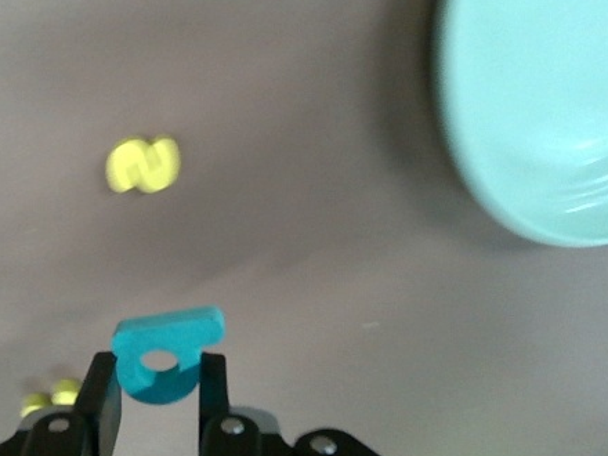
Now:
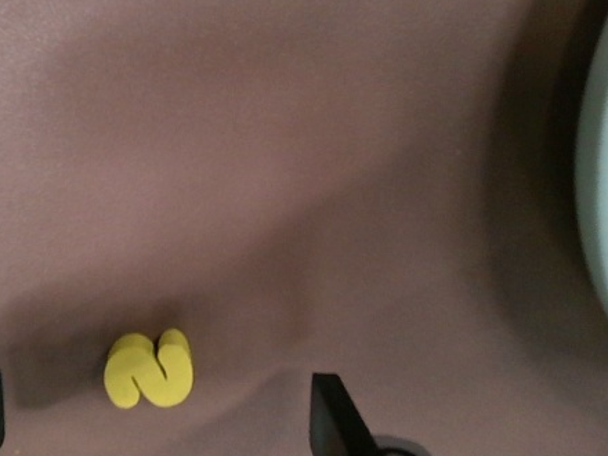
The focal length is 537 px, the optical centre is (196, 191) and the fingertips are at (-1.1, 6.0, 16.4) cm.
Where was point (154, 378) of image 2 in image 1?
[147, 167]
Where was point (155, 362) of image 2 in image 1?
[148, 155]
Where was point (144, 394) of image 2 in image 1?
[137, 181]
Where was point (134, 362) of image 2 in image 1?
[130, 157]
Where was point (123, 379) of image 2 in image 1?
[120, 170]
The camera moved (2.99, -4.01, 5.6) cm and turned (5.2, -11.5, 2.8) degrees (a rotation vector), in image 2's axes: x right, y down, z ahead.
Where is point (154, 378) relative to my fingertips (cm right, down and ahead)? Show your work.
Same point in image 1: (147, 167)
Lens distortion: small
Without the rotation = (147, 167) rotated by (-5.2, 11.5, -2.8) degrees = (255, 216)
Shift in y = 216 - 378 = -162 px
Pixels from centre = 216 - 191 = 25 px
Depth = (focal length * move down - pixels from centre * move ahead) / shift = (537 * (-4.01) - 25 * 5.6) / (-162) = (-2153.37 - 140) / (-162) = -2293.37 / (-162) = 14.2 cm
Right of the camera = (x - centre x) * depth / focal length = (154 - 196) * 14.2 / 537 = -1.1 cm
Down from the camera = (y - centre y) * depth / focal length = (378 - 191) * 14.2 / 537 = 4.9 cm
Offset = (right, down, depth) - fingertips = (-1.1, 4.9, 14.2) - (-1.1, 6.0, 16.4) = (0.0, -1.1, -2.2) cm
Between the fingers? maybe
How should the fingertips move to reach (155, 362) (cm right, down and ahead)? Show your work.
Same point in image 1: (148, 155)
Lens distortion: small
Without the rotation = (148, 155) rotated by (-5.2, 11.5, -2.8) degrees = (256, 204)
Shift in y = 204 - 362 = -158 px
Pixels from centre = 204 - 191 = 13 px
Depth = (focal length * move down - pixels from centre * move ahead) / shift = (537 * (-4.01) - 13 * 5.6) / (-158) = (-2153.37 - 72.8) / (-158) = -2226.17 / (-158) = 14.1 cm
Right of the camera = (x - centre x) * depth / focal length = (155 - 196) * 14.1 / 537 = -1.1 cm
Down from the camera = (y - centre y) * depth / focal length = (362 - 191) * 14.1 / 537 = 4.5 cm
Offset = (right, down, depth) - fingertips = (-1.1, 4.5, 14.1) - (-1.1, 6.0, 16.4) = (0.0, -1.5, -2.3) cm
Between the fingers? maybe
